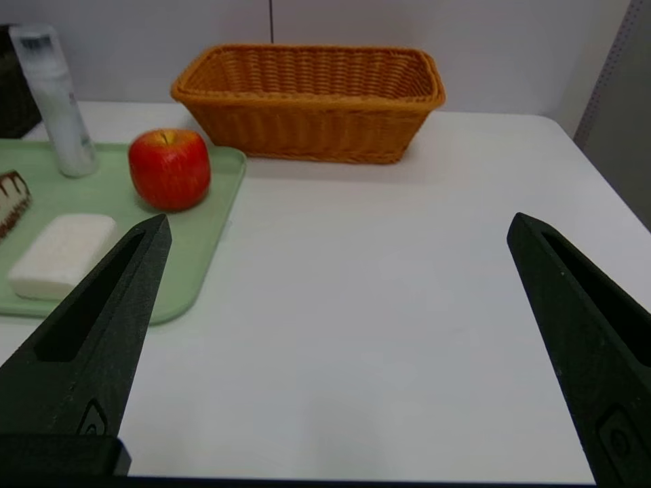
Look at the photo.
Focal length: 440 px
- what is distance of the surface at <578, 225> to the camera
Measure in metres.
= 0.435
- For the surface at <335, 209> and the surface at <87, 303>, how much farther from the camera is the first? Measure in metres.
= 0.361
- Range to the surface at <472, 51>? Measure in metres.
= 0.596
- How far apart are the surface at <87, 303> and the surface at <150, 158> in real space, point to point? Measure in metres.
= 0.333
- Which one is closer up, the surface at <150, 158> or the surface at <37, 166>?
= surface at <150, 158>
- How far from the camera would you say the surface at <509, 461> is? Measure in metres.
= 0.254
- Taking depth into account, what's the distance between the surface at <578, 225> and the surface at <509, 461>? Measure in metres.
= 0.267
